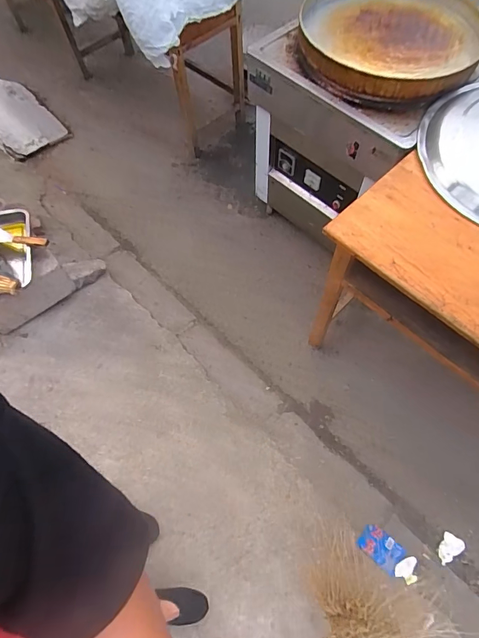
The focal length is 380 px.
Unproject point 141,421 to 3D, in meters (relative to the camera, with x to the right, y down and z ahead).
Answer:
(-0.333, 0.350, 1.289)

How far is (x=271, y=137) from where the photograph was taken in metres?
1.437

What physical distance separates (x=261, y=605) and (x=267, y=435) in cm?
48.4

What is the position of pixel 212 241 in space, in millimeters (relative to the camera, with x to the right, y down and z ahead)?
(-132, -383, 1912)

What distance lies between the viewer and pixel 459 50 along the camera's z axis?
117.3 centimetres

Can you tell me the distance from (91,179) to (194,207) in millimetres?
561

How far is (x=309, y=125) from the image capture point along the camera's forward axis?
124.7cm

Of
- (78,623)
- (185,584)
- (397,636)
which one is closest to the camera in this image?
(78,623)

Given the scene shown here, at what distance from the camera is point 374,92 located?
105.0cm

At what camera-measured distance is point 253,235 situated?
175.1cm

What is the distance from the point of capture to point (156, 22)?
4.235 ft

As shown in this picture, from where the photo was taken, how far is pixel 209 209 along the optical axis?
6.469 feet

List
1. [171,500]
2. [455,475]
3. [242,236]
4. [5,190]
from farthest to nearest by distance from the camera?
[5,190], [242,236], [455,475], [171,500]

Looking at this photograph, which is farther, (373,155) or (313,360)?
(313,360)

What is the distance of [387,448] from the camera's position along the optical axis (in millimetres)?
1303

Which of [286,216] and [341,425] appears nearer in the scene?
[341,425]

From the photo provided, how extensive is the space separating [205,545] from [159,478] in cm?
23.7

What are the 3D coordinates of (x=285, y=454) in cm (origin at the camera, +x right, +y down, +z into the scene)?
(15.8, 46.8, 126.7)

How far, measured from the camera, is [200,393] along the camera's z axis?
1.376m

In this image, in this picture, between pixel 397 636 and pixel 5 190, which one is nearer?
pixel 397 636

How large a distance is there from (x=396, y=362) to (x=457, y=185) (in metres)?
0.668

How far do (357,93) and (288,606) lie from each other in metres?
1.445

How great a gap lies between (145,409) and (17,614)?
3.542 feet
